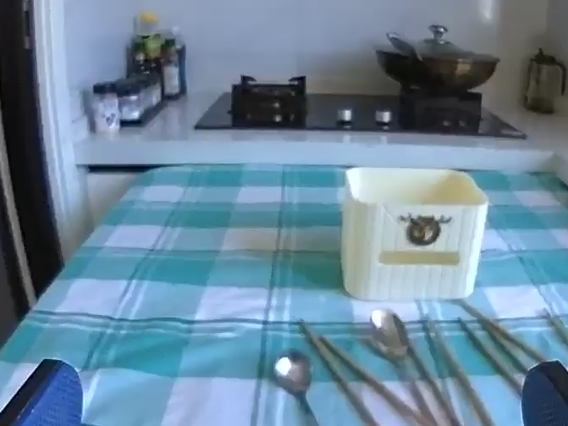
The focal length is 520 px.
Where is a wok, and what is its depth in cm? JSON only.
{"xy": [433, 66], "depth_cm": 114.4}
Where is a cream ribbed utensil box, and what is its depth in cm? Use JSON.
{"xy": [410, 223], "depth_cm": 57.2}
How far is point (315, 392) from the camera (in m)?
0.47
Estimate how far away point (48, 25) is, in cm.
87.9
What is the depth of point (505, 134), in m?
1.15
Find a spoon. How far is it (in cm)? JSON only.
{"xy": [293, 372], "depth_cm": 47.3}
